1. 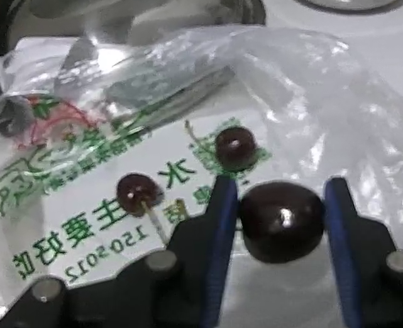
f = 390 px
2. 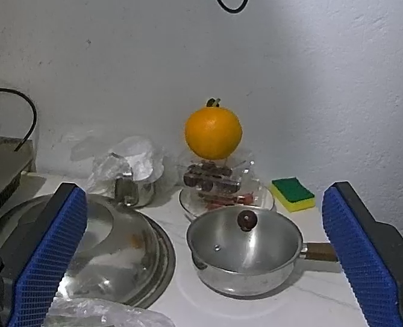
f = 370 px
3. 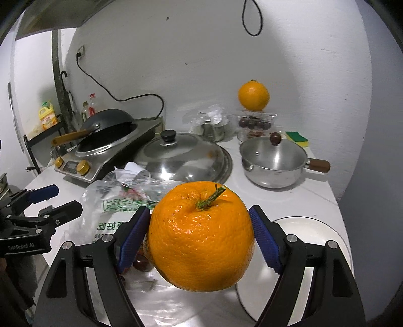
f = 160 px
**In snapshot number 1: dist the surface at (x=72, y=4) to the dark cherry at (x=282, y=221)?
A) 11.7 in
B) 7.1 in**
A) 11.7 in

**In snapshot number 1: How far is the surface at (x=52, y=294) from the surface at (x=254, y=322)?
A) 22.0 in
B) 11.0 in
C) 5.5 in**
C) 5.5 in

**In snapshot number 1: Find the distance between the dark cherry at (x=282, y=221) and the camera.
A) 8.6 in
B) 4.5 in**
B) 4.5 in

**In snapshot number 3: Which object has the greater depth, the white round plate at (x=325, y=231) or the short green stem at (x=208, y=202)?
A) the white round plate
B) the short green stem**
A) the white round plate

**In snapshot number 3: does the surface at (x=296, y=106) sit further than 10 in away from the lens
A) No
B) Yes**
B) Yes

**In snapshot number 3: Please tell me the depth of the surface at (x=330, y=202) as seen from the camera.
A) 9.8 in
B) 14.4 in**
A) 9.8 in

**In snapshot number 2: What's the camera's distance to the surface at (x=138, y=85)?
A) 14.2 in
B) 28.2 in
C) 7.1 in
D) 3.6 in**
B) 28.2 in

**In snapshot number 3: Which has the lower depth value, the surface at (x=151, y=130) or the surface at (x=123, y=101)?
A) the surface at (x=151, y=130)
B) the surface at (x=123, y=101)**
A) the surface at (x=151, y=130)

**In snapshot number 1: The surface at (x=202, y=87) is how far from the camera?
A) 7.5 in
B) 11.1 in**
B) 11.1 in

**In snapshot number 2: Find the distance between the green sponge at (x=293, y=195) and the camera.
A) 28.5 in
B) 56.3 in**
A) 28.5 in

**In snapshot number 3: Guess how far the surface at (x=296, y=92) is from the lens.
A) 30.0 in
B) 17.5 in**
B) 17.5 in

